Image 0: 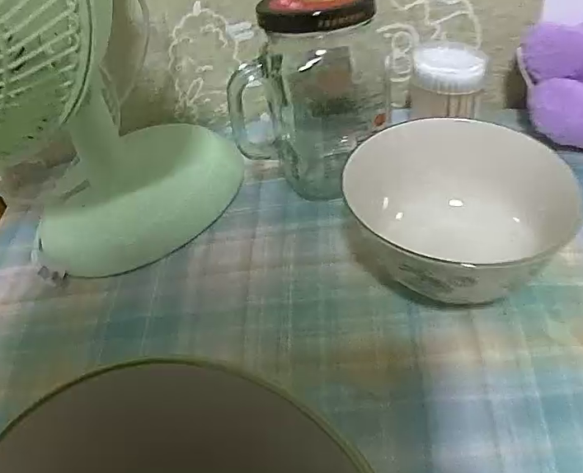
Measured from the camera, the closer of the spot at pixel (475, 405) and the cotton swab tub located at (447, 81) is the spot at pixel (475, 405).
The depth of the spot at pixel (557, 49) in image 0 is 35 cm.
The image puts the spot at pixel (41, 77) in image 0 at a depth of 22 cm.
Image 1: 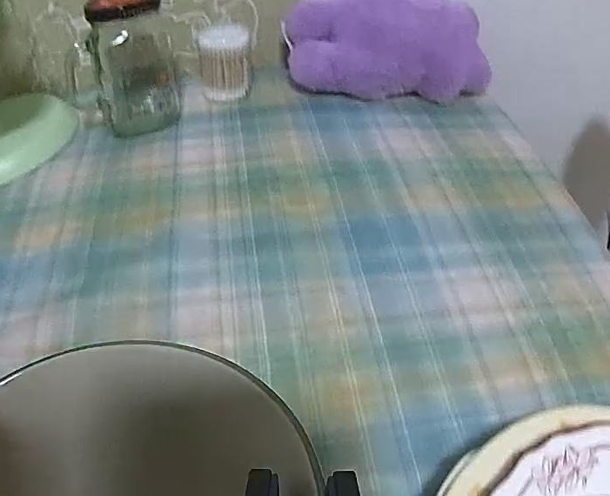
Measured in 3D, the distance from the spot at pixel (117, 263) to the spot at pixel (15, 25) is 36 cm.
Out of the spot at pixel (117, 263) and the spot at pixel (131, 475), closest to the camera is the spot at pixel (131, 475).
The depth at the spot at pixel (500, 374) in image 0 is 24 cm.
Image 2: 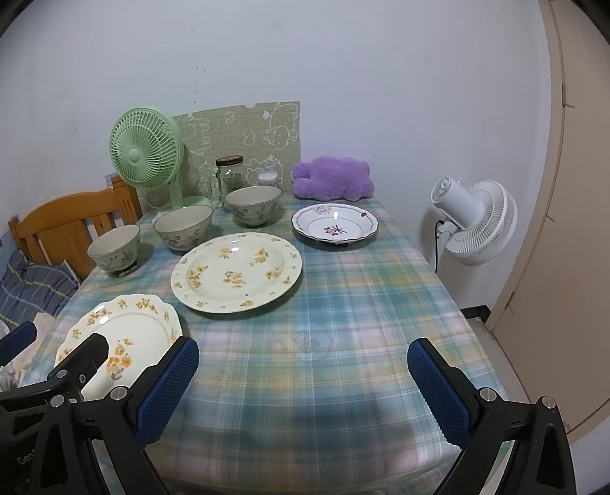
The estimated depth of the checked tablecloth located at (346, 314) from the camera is 33 cm.
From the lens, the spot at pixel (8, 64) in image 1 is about 54 cm away.
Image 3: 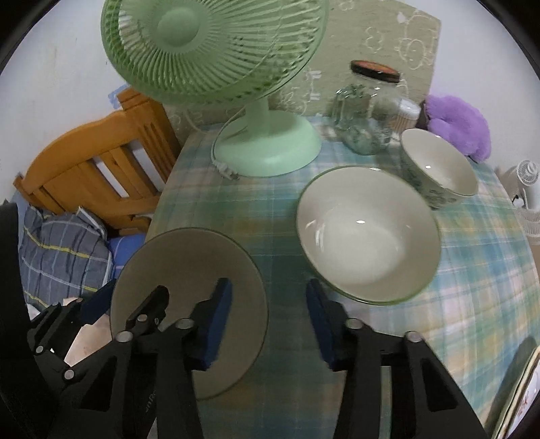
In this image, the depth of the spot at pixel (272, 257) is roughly 21 cm.
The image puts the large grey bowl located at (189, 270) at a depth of 15 cm.
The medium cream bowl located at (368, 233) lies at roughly 19 cm from the camera.
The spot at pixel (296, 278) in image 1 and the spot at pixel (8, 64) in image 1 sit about 46 cm from each other.
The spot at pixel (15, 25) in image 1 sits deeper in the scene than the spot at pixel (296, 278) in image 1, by 15 cm.
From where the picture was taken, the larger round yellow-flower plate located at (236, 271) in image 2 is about 41 cm away.
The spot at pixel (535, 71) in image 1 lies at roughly 67 cm from the camera.
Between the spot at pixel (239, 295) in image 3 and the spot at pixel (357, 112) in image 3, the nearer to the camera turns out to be the spot at pixel (239, 295) in image 3.
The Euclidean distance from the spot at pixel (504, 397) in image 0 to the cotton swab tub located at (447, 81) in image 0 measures 23 cm.
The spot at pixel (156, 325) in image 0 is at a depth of 30 cm.
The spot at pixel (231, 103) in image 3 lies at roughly 18 cm from the camera.
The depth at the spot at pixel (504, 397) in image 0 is 23 cm.
